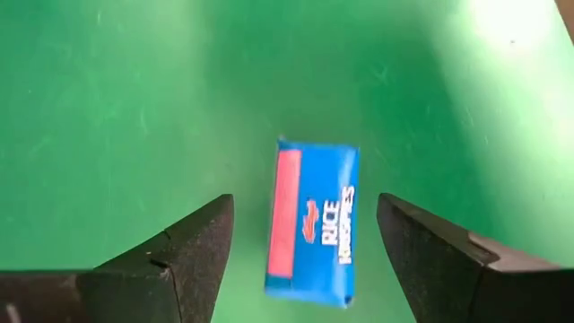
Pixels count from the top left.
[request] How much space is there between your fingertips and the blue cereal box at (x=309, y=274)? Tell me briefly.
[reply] From the fingertips, the distance to the blue cereal box at (x=309, y=274) comes to 1.2 in.
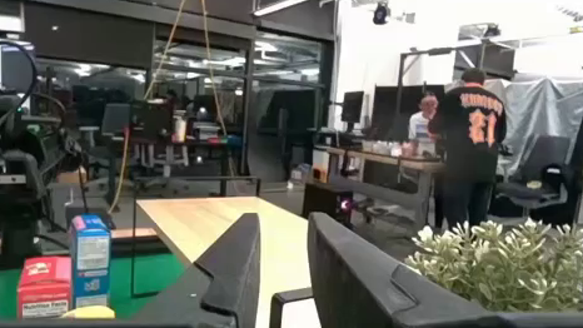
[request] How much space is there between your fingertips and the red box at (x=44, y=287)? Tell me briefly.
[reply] From the fingertips, the distance to the red box at (x=44, y=287) comes to 13.2 in.
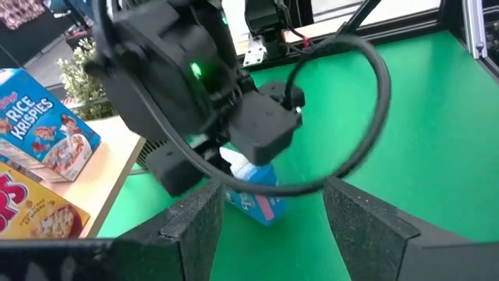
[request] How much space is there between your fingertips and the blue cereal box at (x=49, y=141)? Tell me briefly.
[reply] From the fingertips, the distance to the blue cereal box at (x=49, y=141) comes to 11.9 in.
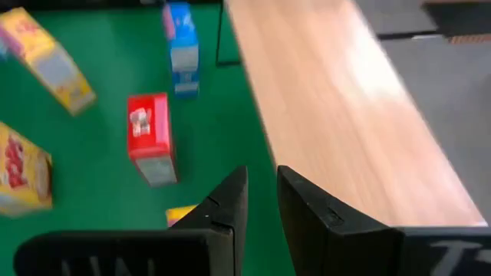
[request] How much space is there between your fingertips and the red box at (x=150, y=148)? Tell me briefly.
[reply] From the fingertips, the distance to the red box at (x=150, y=148) comes to 7.1 in.
